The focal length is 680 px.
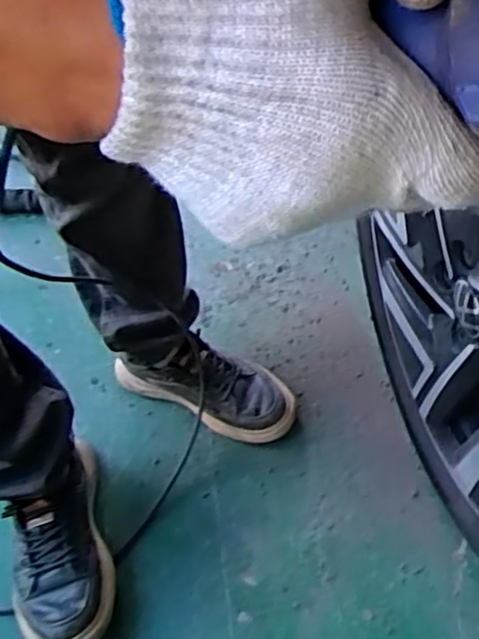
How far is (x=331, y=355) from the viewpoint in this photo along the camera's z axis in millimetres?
967

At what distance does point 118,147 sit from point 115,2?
0.143ft

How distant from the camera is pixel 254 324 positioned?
1.019 meters

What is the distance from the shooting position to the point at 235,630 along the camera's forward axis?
766 millimetres

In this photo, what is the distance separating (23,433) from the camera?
74.2 cm

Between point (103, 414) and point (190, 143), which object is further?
point (103, 414)

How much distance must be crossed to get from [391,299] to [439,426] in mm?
166

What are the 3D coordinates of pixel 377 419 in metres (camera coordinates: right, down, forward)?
(0.187, 0.132, 0.891)

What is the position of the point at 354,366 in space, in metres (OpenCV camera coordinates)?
(0.165, 0.065, 0.943)

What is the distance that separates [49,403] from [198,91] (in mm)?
625

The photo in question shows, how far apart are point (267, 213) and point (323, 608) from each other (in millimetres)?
667

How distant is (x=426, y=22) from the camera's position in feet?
0.618

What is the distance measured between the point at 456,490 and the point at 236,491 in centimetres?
27.5

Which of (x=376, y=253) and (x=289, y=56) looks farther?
(x=376, y=253)

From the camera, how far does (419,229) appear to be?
692 mm

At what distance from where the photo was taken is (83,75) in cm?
20.4

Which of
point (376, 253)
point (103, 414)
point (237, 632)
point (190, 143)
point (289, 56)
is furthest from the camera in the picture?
point (103, 414)

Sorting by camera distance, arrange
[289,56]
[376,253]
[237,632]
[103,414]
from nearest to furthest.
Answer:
[289,56]
[237,632]
[376,253]
[103,414]

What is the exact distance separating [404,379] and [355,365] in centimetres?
10.9

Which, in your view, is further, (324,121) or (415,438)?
(415,438)

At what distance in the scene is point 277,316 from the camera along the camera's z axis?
102.6cm

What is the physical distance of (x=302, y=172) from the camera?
0.198 meters

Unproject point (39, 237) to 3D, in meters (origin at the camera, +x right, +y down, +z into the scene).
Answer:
(-0.314, -0.135, 1.147)
